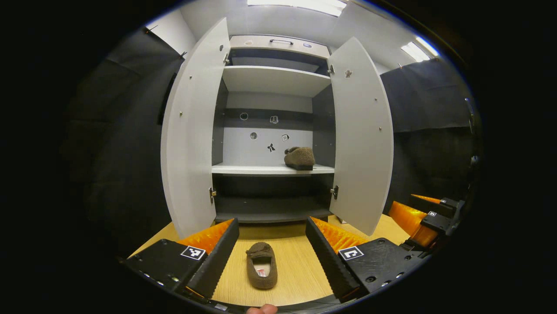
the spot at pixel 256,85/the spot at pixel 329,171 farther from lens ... the spot at pixel 256,85
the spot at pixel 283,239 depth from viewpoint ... 0.457 meters
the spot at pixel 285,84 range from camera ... 0.574 meters
